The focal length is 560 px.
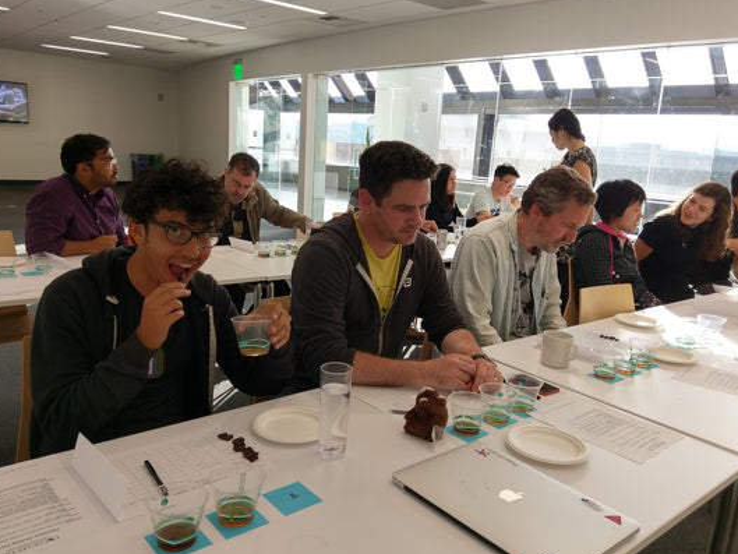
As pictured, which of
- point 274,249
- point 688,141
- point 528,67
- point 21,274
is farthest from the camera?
point 528,67

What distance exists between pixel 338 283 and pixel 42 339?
0.86m

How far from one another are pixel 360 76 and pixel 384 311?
305 inches

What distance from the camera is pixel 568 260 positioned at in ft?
11.0

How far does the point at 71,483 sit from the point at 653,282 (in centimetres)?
366

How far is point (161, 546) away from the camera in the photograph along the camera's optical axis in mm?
961

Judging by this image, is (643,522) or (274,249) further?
(274,249)

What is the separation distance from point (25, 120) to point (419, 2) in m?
11.8

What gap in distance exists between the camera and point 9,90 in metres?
13.8

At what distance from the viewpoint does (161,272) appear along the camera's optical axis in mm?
1485

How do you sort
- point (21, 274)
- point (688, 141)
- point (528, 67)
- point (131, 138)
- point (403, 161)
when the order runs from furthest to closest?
1. point (131, 138)
2. point (528, 67)
3. point (688, 141)
4. point (21, 274)
5. point (403, 161)

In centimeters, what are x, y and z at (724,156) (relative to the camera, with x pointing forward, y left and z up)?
(541, -348, 117)

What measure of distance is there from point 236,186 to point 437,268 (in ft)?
8.16

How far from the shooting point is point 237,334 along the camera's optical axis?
1.58 meters

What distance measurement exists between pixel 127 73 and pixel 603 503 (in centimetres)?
1676

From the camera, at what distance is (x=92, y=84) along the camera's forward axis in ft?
49.1

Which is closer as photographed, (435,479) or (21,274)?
(435,479)

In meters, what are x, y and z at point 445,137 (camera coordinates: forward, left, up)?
(8.07, -1.11, 2.00)

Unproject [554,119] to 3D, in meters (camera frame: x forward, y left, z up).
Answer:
(4.96, -1.65, 1.40)

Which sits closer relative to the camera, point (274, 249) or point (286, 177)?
point (274, 249)

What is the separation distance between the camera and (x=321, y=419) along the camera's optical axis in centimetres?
130

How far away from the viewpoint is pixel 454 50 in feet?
23.5

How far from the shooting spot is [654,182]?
593 centimetres
